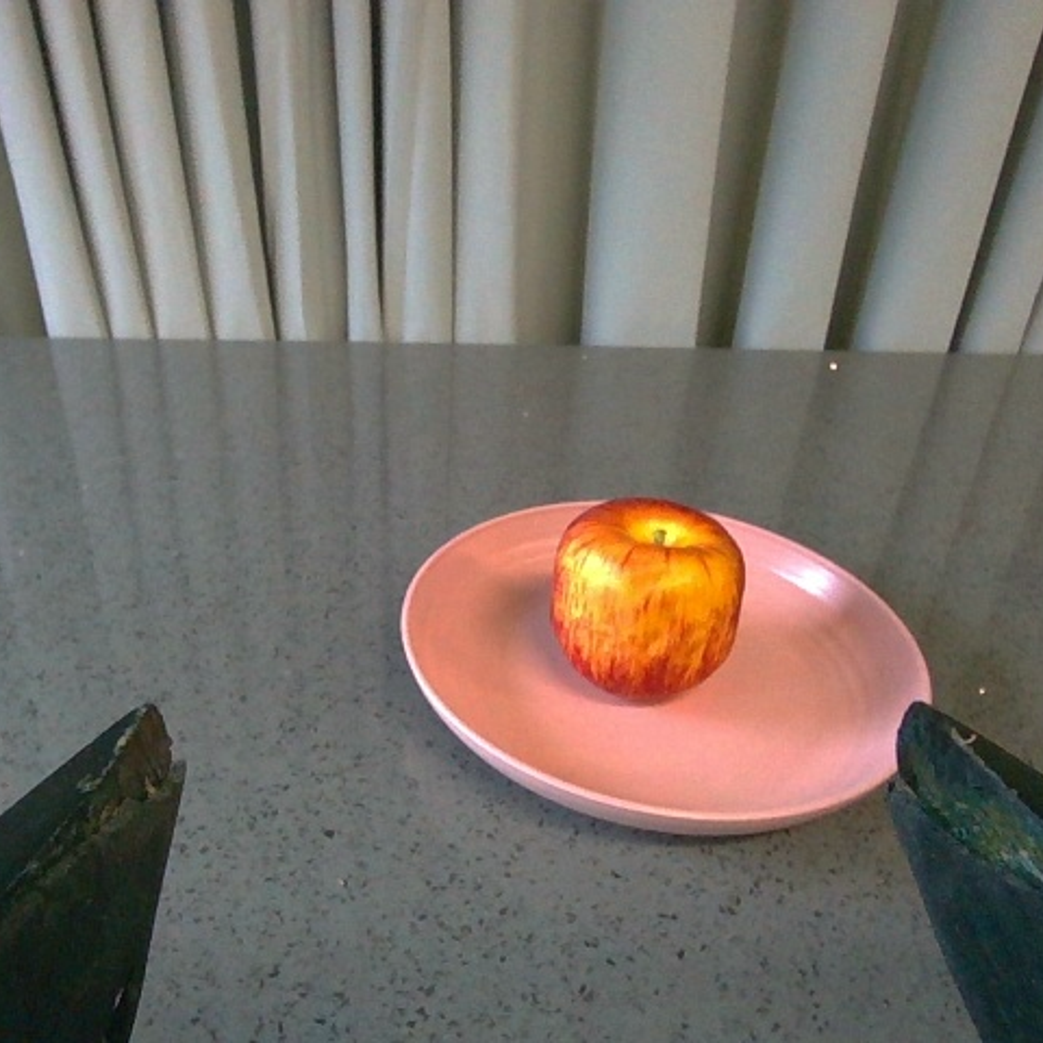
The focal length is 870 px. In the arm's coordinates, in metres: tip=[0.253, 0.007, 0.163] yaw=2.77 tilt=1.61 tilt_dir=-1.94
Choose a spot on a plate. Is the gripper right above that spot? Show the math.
Plate: pixel (785, 737)
Going straight down, the gripper lands: below the image
Gap right in the image ≈ 0.121 m
Gap up in the image ≈ 0.163 m
Image right, in the arm's axes = (cos(yaw), sin(yaw)) = (cos(2.77), sin(2.77)) = (-0.932, 0.363)
Image up, in the arm's axes = (-sin(yaw), cos(yaw)) = (-0.363, -0.932)
Move = gap right × image right + gap up × image up = 0.121 × (-0.932, 0.363) + 0.163 × (-0.363, -0.932) = (-0.172, -0.108) m
Goal = tip + move = (0.253, 0.007) + (-0.172, -0.108) = (0.081, -0.101) m
Length of the move = √((-0.172)² + (-0.108)²) = 0.203 m
Lined up (within 0.02 m)? 0.203 ≥ 0.02, so no
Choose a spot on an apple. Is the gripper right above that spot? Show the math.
Apple: pixel (650, 570)
Going straight down, the gripper lands: below the image
Gap right in the image ≈ 0.065 m
Gap up in the image ≈ 0.175 m
Image right, in the arm's axes = (cos(yaw), sin(yaw)) = (cos(2.77), sin(2.77)) = (-0.932, 0.363)
Image up, in the arm's axes = (-sin(yaw), cos(yaw)) = (-0.363, -0.932)
Move = gap right × image right + gap up × image up = 0.065 × (-0.932, 0.363) + 0.175 × (-0.363, -0.932) = (-0.124, -0.140) m
Goal = tip + move = (0.253, 0.007) + (-0.124, -0.140) = (0.129, -0.133) m
Length of the move = √((-0.124)² + (-0.140)²) = 0.187 m
Lined up (within 0.02 m)? 0.187 ≥ 0.02, so no
